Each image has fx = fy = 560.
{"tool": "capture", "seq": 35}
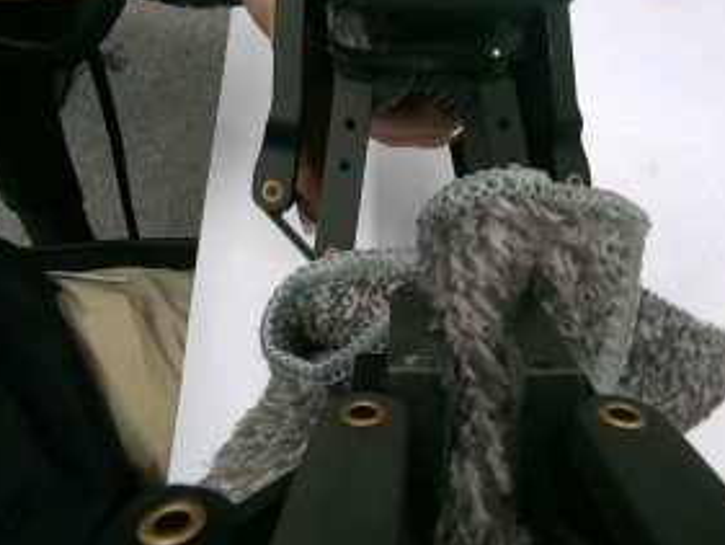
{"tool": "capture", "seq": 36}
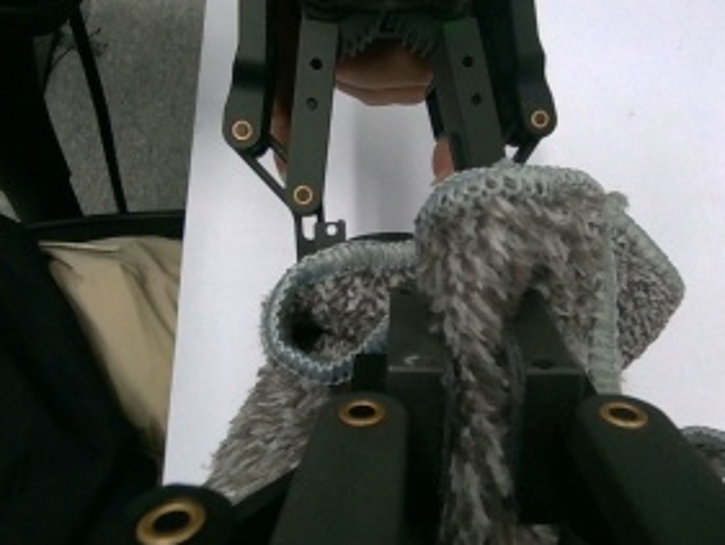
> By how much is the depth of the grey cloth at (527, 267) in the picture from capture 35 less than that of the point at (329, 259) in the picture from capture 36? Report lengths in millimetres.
44 mm
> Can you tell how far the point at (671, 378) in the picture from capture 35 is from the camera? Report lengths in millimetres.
102 mm
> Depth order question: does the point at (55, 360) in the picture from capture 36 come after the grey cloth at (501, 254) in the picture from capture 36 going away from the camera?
yes
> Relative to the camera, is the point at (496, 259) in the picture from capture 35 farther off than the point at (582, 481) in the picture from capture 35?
yes
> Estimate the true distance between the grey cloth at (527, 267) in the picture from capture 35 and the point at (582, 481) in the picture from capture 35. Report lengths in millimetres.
34 mm
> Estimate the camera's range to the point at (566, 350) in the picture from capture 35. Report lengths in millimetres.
75 mm
